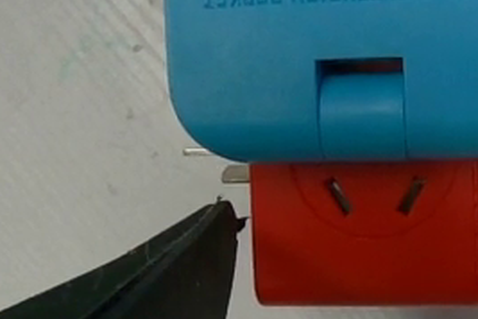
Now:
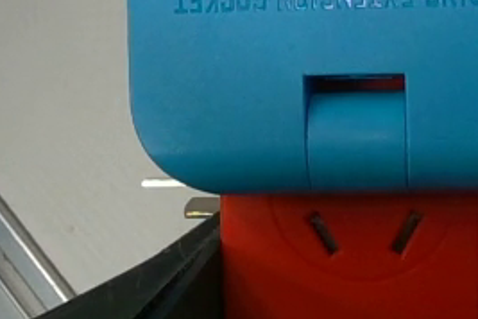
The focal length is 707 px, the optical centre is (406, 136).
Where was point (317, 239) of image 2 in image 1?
moved
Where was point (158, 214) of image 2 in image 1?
out of view
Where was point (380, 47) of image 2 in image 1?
moved
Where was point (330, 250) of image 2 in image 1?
moved
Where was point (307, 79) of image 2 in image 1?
moved
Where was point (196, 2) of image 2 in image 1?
moved
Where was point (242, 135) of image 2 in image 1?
moved
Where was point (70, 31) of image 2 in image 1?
out of view
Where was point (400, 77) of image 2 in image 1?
moved
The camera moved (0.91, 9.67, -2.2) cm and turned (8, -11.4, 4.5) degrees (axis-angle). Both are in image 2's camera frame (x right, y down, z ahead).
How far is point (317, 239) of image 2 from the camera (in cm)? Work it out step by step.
Same point in image 1: it moved, so can't triangulate
Depth ≈ 11.7 cm
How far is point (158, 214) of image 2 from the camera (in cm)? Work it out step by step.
Same point in image 1: out of view, so can't triangulate
Depth ≈ 25.4 cm
